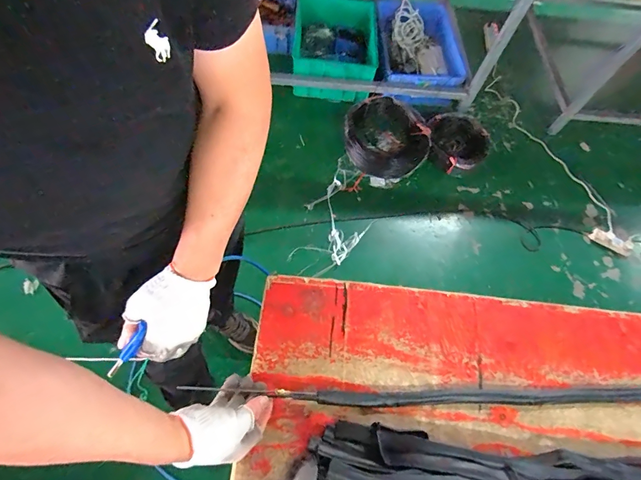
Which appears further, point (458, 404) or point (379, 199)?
point (379, 199)

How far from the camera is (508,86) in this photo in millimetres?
2178

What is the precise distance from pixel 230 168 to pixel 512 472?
22.51 inches

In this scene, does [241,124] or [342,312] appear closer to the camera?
[241,124]

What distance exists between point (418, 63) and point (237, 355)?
1.717 meters

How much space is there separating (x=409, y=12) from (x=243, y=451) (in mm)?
2254

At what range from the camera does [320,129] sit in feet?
5.745

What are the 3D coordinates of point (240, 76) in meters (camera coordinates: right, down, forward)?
(-0.086, -0.177, 0.383)

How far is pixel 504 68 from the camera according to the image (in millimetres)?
2213

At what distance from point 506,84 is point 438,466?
7.645 ft

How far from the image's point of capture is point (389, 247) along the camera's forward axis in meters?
1.551

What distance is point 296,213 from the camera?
61.71 inches

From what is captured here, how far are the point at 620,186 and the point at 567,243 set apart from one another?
1.606 ft

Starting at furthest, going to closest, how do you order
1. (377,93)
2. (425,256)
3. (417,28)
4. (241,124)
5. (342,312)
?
(417,28)
(377,93)
(425,256)
(342,312)
(241,124)

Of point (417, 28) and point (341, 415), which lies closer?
point (341, 415)

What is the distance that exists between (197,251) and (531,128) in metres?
2.186

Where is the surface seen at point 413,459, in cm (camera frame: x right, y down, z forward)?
(13.3, 31.4, 51.7)

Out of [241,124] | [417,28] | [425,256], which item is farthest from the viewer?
[417,28]

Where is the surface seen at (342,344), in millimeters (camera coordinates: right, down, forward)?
(38, 178, 612)

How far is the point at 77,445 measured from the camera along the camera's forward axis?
346 mm

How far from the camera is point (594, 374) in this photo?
0.615 metres

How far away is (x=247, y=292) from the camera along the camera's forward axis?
1375mm

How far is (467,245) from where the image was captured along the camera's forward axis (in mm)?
1554
